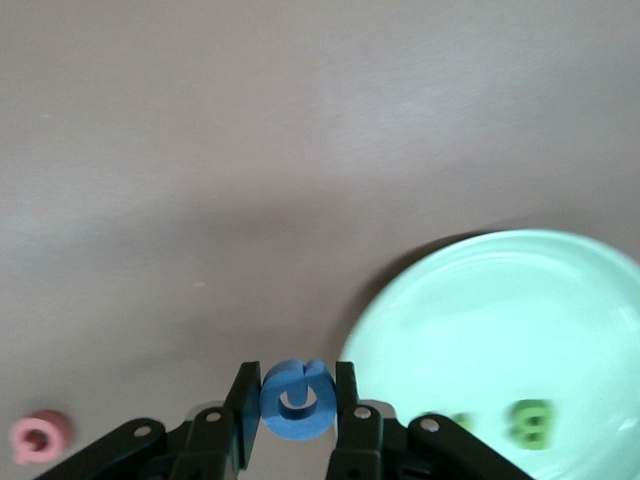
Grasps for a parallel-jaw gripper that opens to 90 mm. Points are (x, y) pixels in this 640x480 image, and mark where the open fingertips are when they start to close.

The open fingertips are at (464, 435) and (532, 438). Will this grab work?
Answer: No

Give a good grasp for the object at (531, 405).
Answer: [[480, 415], [578, 428]]

